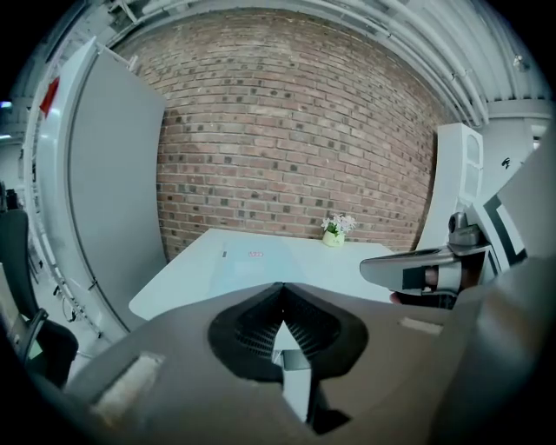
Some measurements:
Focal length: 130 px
At what distance from the camera does the spot at pixel <399, 250> appear? Answer in a sentence. Answer: Measured from the camera, the spot at pixel <399, 250> is 37.5 inches away.
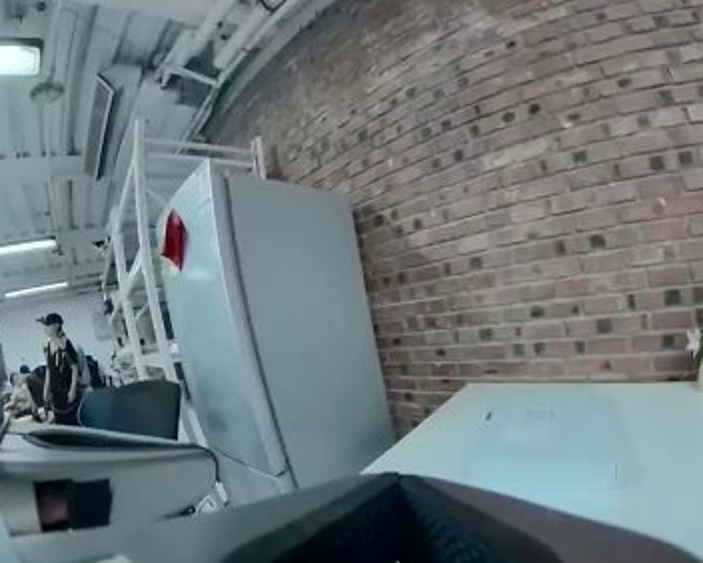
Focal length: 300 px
At what distance from the camera does the spot at pixel <518, 398> appear? Answer in a sentence. Answer: Measured from the camera, the spot at pixel <518, 398> is 27.8 inches away.
